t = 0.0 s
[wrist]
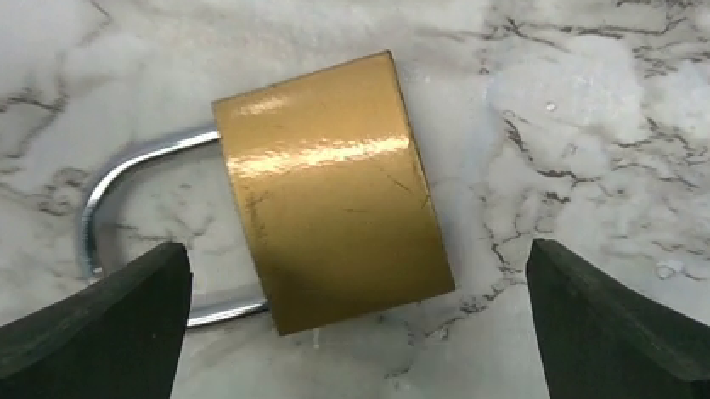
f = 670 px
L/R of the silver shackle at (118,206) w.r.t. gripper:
Left.
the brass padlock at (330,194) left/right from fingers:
0.8 cm left.
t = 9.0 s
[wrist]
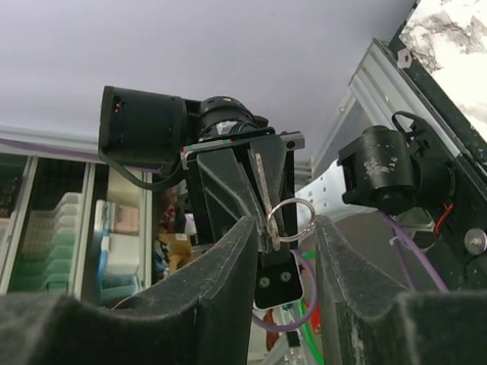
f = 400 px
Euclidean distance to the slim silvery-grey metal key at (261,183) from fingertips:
6.7 cm.
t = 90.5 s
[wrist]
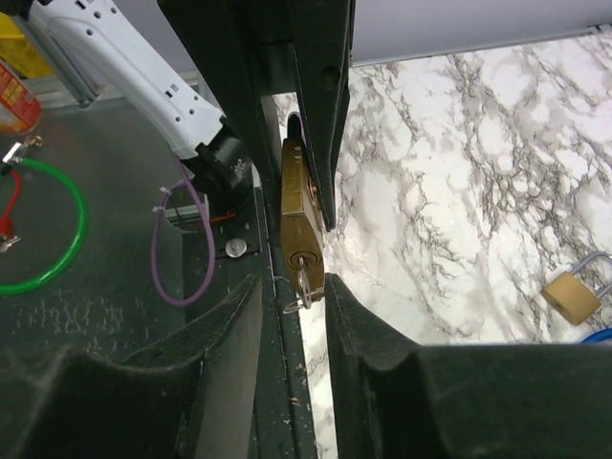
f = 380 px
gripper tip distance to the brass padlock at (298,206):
3.0 cm.
